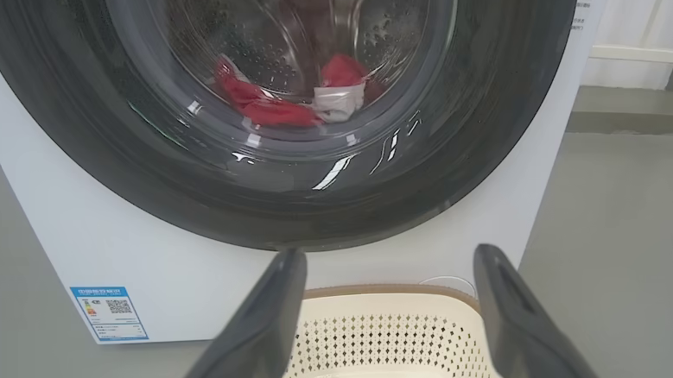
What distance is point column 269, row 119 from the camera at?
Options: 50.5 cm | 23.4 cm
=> 50.5 cm
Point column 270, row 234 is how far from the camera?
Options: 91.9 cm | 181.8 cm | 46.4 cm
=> 46.4 cm
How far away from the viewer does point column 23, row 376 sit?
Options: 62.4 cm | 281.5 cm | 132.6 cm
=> 62.4 cm
